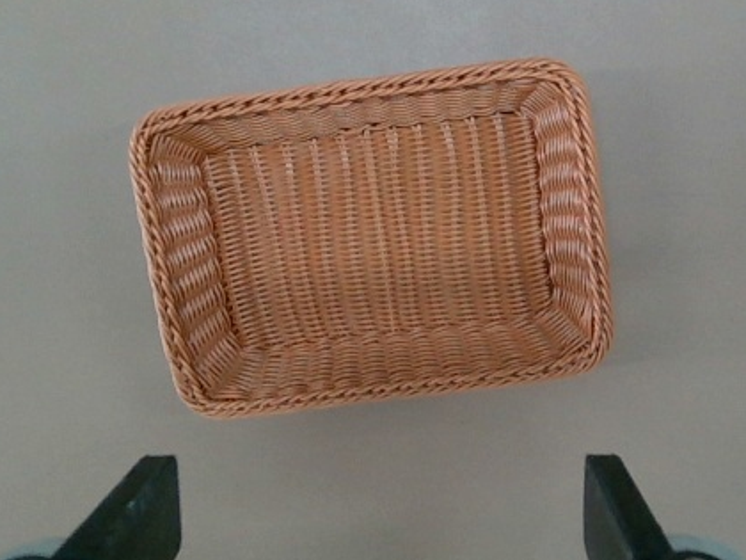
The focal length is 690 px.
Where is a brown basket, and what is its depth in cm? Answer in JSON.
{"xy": [375, 237], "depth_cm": 56.7}
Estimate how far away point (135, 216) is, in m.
0.57
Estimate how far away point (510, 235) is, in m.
0.57
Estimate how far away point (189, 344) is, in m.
0.52
